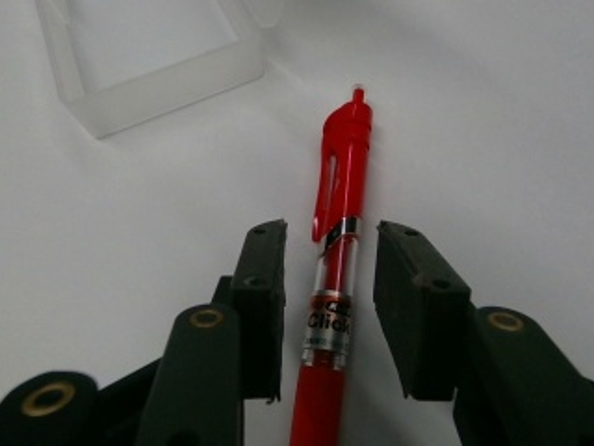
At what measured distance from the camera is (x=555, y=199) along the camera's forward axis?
0.13 metres

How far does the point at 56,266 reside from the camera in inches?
5.02

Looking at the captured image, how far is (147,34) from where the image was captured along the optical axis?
0.569 feet

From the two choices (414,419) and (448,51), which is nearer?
(414,419)

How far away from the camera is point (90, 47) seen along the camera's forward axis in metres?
0.17

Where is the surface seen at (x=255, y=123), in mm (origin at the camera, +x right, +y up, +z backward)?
(-15, 37, -149)

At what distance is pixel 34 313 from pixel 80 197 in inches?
1.60

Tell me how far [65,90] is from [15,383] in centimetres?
10.5

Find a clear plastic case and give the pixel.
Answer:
[149,56]

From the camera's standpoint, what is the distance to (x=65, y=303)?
0.400 ft

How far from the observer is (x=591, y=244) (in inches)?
4.78

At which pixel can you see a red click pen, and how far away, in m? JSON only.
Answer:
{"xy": [338, 186], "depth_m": 0.127}

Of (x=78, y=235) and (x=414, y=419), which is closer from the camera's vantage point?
(x=414, y=419)

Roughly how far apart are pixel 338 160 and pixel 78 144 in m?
0.10

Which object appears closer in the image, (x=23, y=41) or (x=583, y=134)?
(x=583, y=134)

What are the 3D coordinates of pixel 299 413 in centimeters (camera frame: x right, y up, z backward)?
(0.1, -4.7, -10.0)

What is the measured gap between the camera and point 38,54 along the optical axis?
17.3cm

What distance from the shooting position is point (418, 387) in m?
0.07

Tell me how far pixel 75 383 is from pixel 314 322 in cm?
6.4
